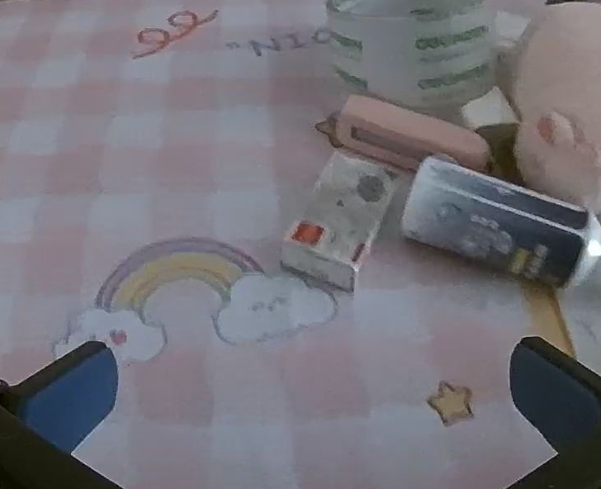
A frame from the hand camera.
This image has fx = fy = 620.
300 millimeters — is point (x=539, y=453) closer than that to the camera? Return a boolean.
true

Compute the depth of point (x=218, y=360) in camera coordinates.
The distance from the camera to point (x=218, y=360) is 214 millimeters.

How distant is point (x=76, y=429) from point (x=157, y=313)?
The distance of point (x=157, y=313) from point (x=76, y=429) is about 110 millimeters.

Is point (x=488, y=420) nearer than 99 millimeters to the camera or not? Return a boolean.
false

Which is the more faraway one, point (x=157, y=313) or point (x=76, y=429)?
Of the pair point (x=157, y=313) and point (x=76, y=429), the one farther out is point (x=157, y=313).

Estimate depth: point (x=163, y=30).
Point (x=163, y=30) is at a depth of 340 millimeters.

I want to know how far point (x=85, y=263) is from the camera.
From where the picture was taken, point (x=85, y=263) is about 237 millimeters away.

